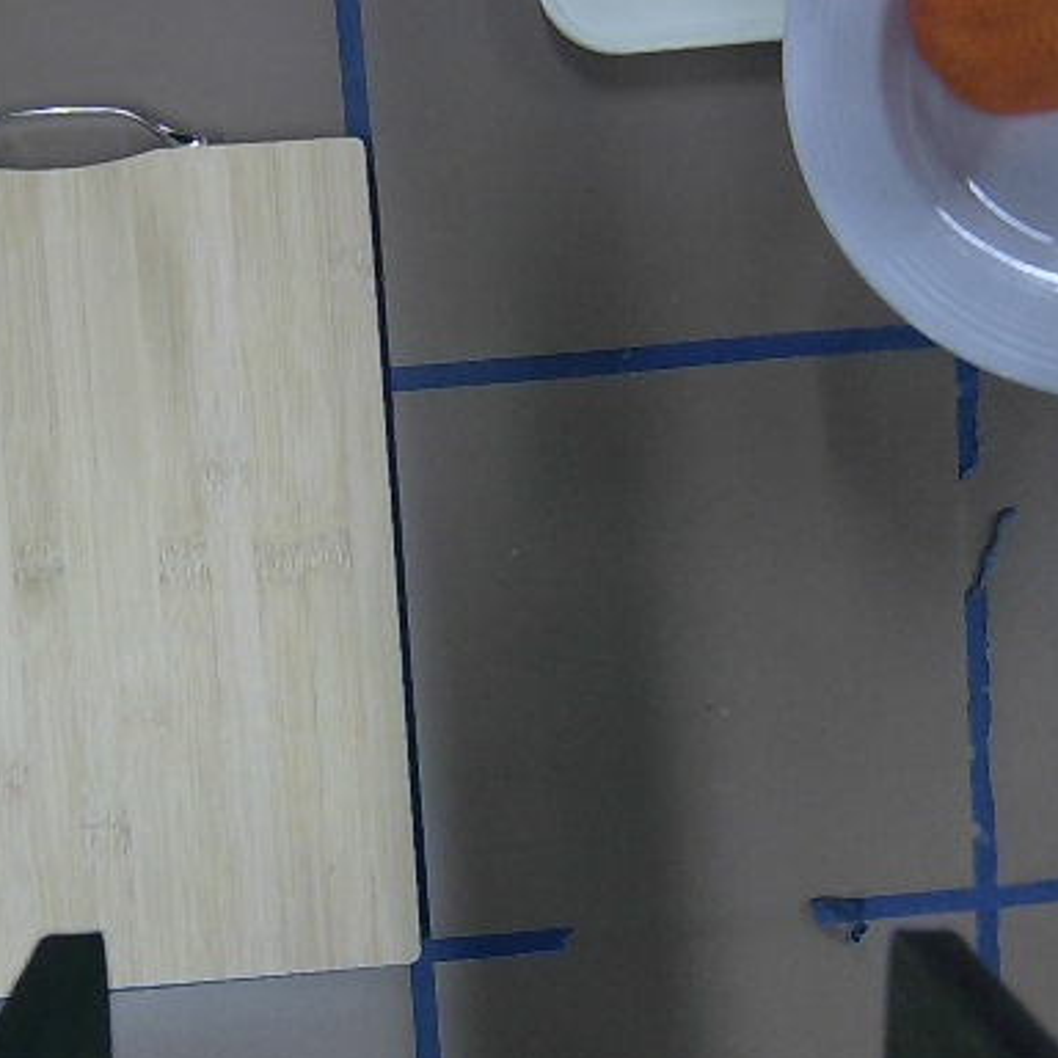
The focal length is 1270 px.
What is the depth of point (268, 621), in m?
0.51
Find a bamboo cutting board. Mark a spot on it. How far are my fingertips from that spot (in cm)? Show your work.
Where the fingertips would meet: at (486, 963), depth ≈ 16.0 cm
Bamboo cutting board: at (70, 403), depth ≈ 50.4 cm
Ahead = object depth − fingertip depth = 50.4 − 16.0 = 34.4 cm
Right of the fingertips ≈ -13.9 cm
Down from the fingertips ≈ -9.6 cm
Total distance = √(ahead² + right² + down²) = √(34.4² + (-13.9)² + (-9.6)²) = 38.3 cm
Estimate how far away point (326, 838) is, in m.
0.52
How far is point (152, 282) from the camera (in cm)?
50.2
